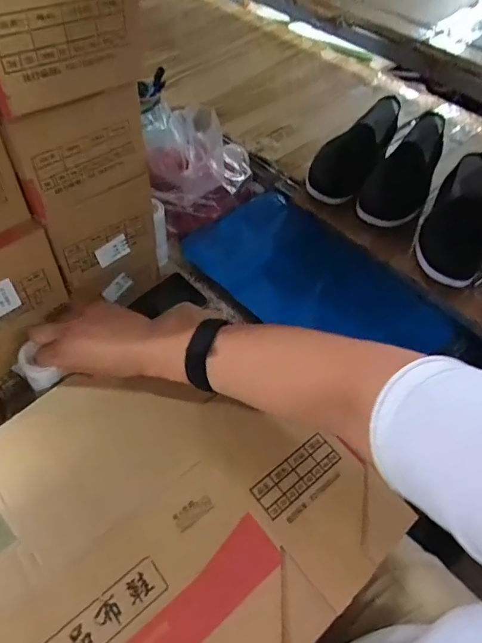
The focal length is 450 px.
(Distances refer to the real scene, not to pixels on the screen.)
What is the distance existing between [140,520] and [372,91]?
1113mm

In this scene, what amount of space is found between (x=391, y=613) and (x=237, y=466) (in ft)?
0.858

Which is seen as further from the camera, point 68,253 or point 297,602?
point 68,253

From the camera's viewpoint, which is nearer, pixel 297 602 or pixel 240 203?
pixel 297 602

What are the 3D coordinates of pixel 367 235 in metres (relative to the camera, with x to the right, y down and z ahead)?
(0.214, -0.144, 0.756)

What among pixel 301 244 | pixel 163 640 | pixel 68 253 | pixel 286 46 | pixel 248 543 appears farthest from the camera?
pixel 286 46

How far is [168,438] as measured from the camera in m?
0.457

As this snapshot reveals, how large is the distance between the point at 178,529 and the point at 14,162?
0.363 metres

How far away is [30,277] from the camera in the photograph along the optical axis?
465mm

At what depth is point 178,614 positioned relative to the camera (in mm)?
382

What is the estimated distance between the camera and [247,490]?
439 millimetres

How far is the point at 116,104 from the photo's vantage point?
1.373ft

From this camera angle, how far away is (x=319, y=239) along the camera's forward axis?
0.771 meters

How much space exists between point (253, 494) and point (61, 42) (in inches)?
16.40

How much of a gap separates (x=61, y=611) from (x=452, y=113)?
1201 millimetres

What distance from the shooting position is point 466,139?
40.10 inches

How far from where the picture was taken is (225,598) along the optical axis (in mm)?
393

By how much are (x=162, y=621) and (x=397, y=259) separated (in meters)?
0.601

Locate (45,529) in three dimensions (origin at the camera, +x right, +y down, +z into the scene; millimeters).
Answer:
(-179, 191, 410)

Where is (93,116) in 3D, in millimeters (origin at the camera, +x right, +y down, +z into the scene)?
(-135, -187, 409)

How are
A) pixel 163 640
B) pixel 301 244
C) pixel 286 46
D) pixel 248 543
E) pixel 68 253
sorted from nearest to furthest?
pixel 163 640
pixel 248 543
pixel 68 253
pixel 301 244
pixel 286 46

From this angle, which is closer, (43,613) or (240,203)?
(43,613)

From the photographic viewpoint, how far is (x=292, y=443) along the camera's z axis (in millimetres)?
472
